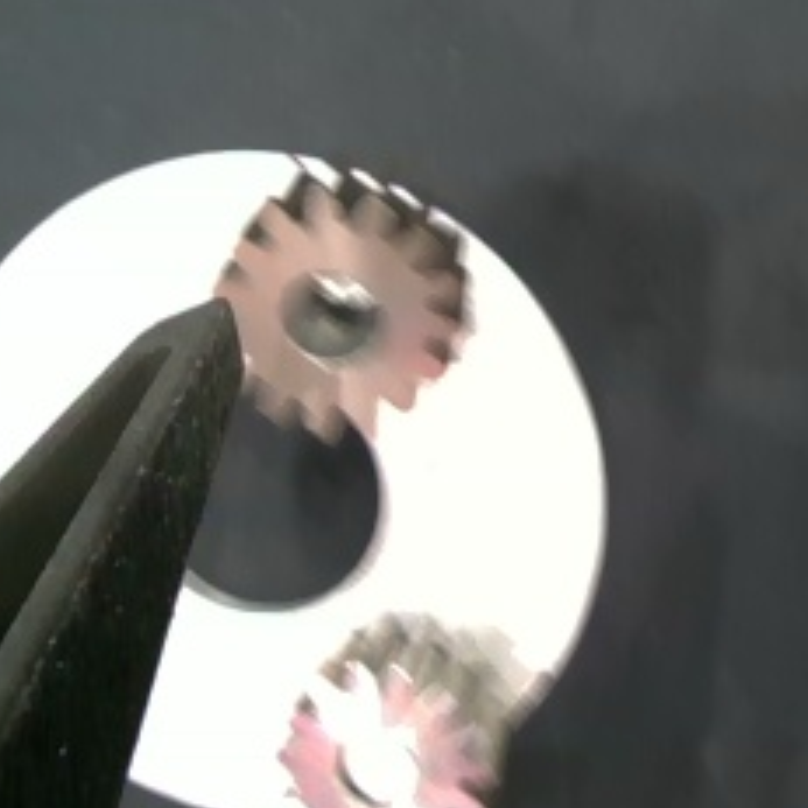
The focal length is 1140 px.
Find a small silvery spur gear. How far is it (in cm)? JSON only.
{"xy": [344, 278], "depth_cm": 18.5}
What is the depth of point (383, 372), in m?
0.186
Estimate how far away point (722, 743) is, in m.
0.244
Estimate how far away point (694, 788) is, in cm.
24.6
